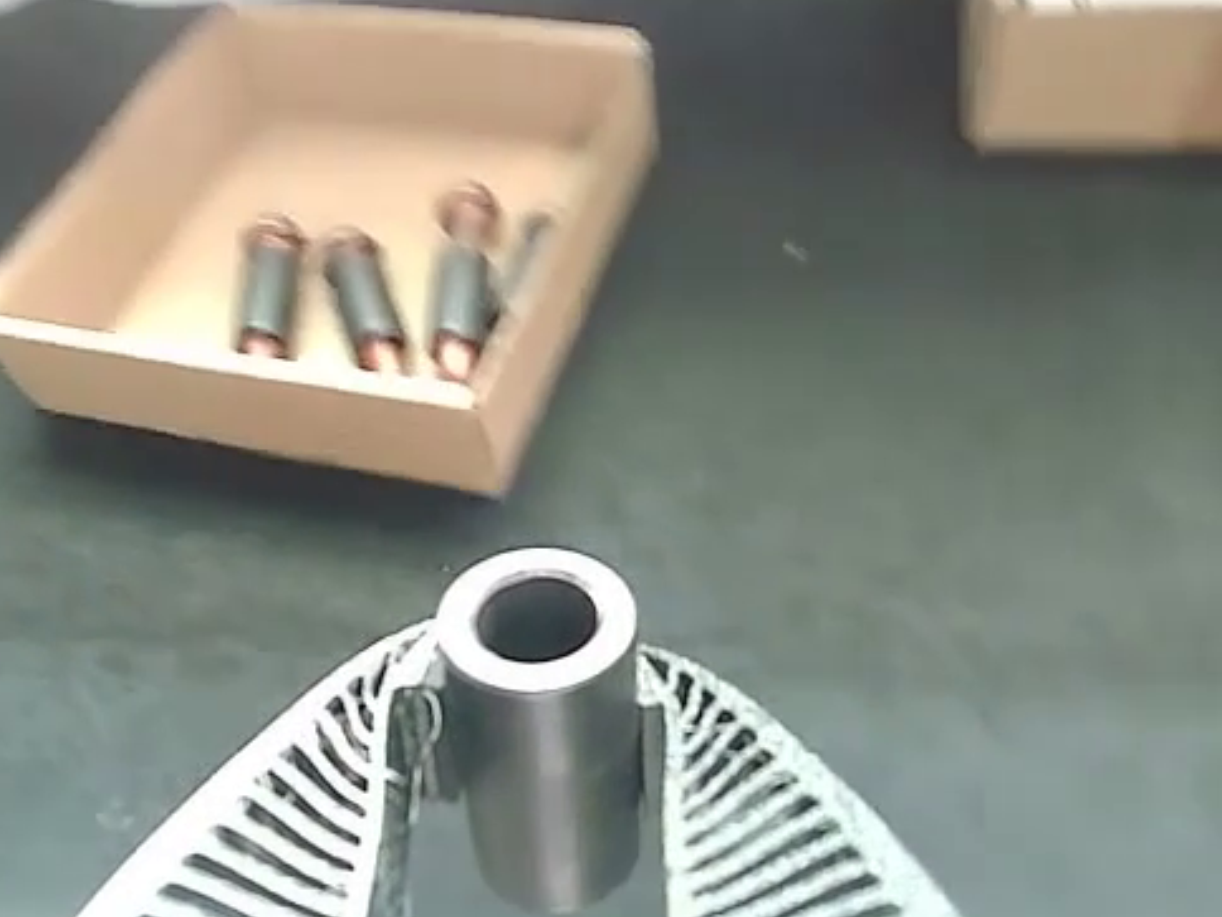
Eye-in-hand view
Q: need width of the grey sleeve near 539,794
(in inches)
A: 0.8 in
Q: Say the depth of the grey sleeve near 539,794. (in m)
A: 0.119 m
